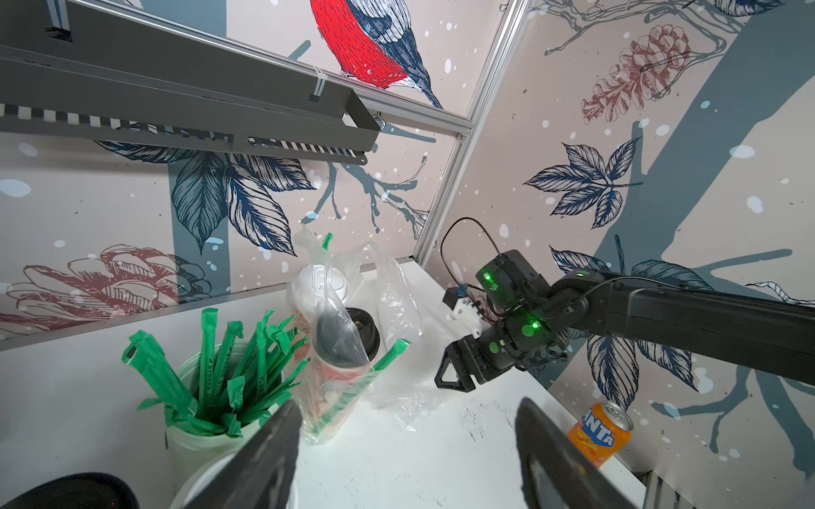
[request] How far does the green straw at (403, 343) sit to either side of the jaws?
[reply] left 0.2 cm
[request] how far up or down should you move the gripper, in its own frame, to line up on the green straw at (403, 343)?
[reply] down 15.8 cm
